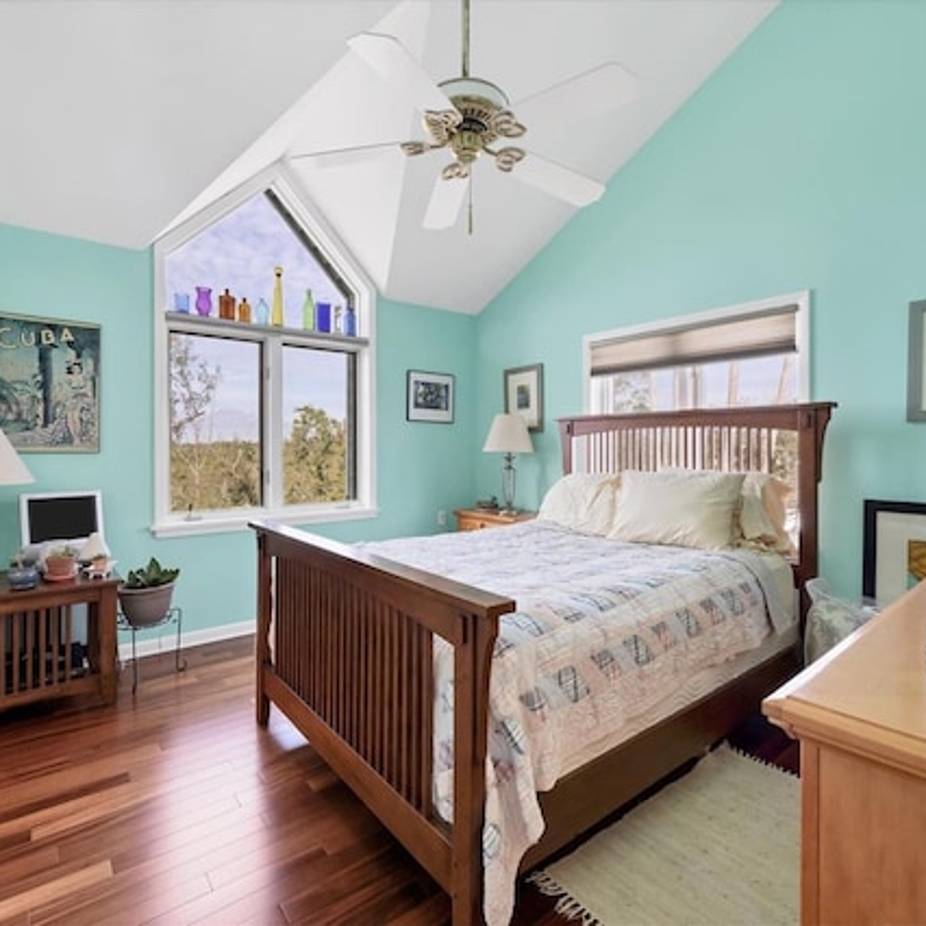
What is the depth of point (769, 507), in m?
2.86
